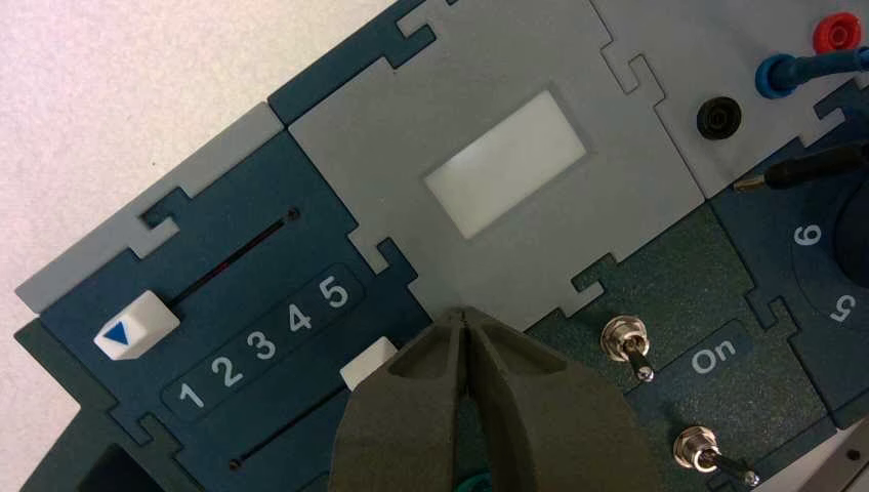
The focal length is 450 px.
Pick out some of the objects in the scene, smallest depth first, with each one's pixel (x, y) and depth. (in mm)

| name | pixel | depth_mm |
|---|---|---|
| black probe | [852, 158] | 114 |
| puzzle-piece task board | [203, 334] | 143 |
| metal toggle switch | [625, 338] | 150 |
| metal toggle switch | [697, 448] | 158 |

